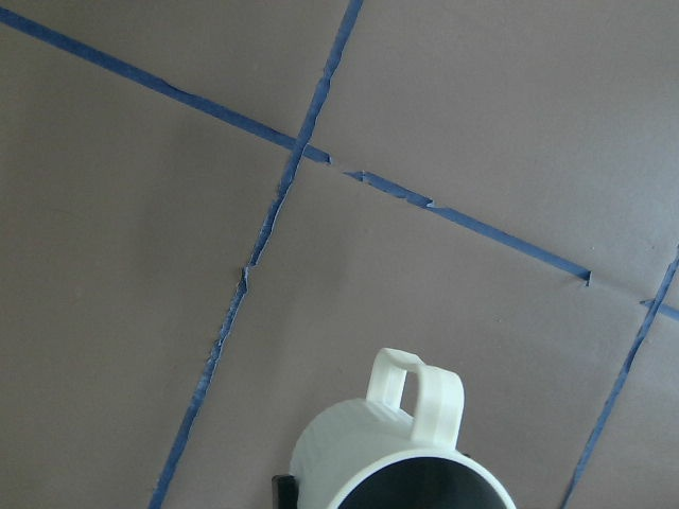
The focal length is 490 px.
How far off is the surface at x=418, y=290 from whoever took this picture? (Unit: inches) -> 17.2
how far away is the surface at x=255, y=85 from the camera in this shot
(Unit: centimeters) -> 37.7
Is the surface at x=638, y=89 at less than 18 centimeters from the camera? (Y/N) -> N.
